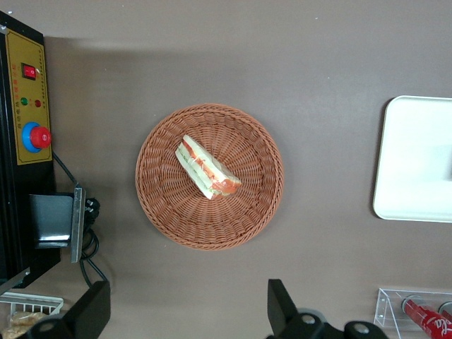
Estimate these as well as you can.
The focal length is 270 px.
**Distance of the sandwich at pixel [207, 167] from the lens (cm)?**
Roughly 48.6cm.

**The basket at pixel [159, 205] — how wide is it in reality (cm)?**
Roughly 29.4cm.

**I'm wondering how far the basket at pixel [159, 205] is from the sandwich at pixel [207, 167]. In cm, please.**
Roughly 15.9cm.

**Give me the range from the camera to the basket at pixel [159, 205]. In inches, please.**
Roughly 22.6in.

